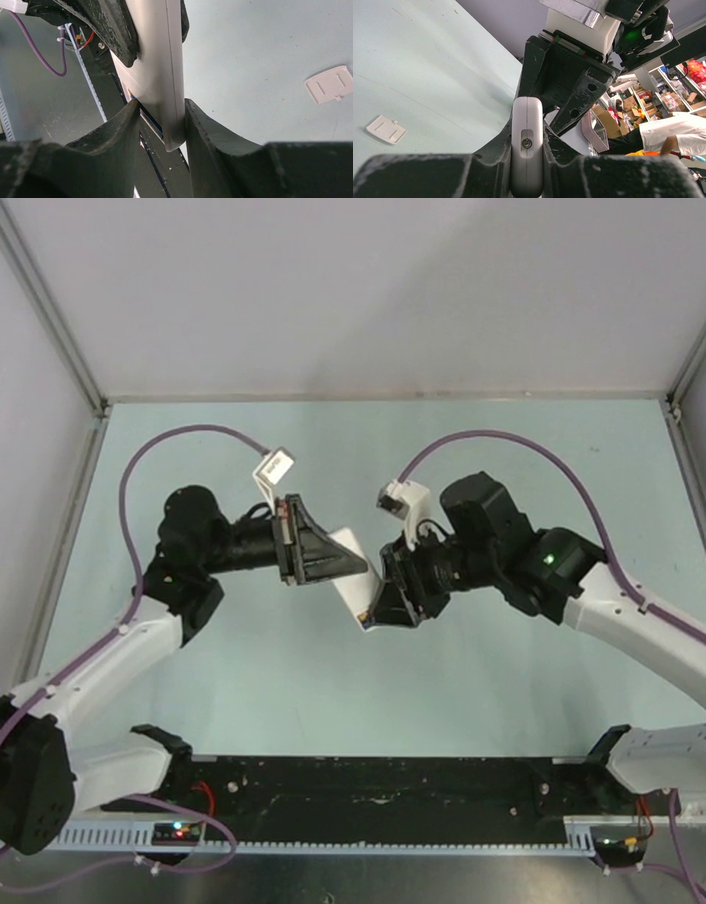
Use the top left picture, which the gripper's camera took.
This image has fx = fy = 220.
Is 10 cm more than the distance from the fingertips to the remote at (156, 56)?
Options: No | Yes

Yes

